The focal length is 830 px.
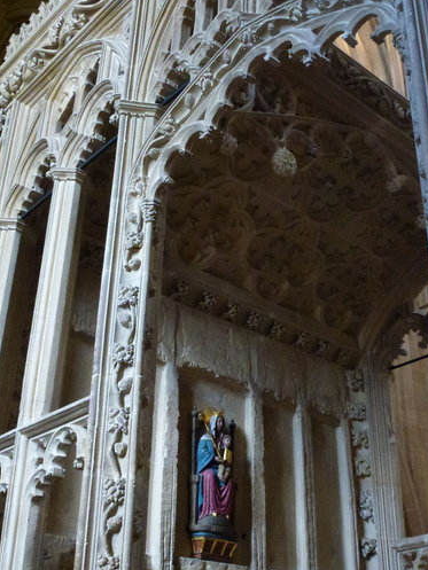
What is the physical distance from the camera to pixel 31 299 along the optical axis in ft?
28.0

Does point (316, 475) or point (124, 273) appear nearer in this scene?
point (124, 273)

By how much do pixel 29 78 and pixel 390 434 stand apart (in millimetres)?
5436

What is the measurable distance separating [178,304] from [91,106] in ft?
6.74

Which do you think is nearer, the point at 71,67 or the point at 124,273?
the point at 124,273

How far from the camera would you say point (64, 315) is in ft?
22.7

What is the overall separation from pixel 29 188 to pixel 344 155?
3076mm

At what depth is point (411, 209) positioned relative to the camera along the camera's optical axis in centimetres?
884

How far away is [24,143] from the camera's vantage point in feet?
27.4

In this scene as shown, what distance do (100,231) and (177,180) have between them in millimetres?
1117

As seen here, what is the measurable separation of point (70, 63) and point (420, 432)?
9.14 metres

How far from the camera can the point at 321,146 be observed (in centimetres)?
793

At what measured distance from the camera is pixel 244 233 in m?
8.32

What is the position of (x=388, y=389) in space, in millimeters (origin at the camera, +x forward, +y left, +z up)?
(9492, -1990, -1189)

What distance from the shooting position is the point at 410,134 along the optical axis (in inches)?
312

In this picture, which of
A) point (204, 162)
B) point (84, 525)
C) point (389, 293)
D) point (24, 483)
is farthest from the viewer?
point (389, 293)

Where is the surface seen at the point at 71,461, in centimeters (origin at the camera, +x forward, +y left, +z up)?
(728, 123, -152)

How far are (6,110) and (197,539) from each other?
4.89m

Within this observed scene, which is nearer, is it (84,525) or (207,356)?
(84,525)

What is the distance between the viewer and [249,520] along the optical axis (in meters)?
7.75

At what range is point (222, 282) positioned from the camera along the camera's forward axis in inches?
329

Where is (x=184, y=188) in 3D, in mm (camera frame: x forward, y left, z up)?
(7809, 281, 909)

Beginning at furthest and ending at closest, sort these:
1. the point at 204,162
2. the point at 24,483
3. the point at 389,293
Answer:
the point at 389,293
the point at 204,162
the point at 24,483
